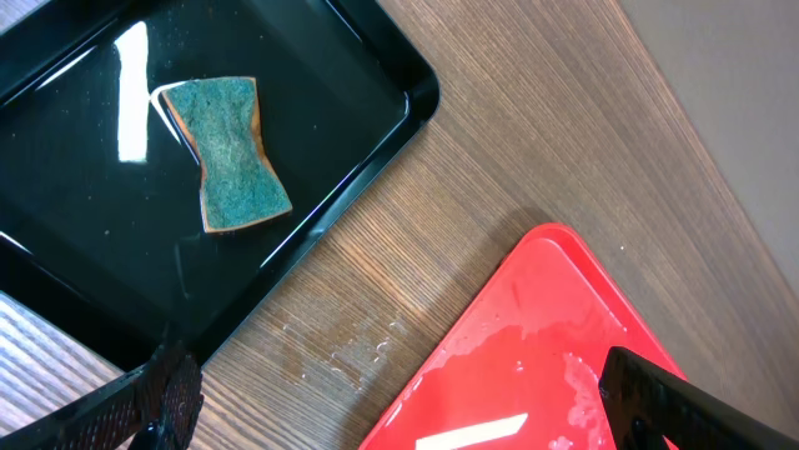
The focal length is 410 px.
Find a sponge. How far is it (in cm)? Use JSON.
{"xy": [212, 105], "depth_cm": 23.8}
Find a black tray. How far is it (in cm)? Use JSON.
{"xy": [109, 254], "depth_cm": 24.8}
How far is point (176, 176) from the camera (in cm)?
26.1
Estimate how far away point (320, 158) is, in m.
0.295
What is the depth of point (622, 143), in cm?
42.0
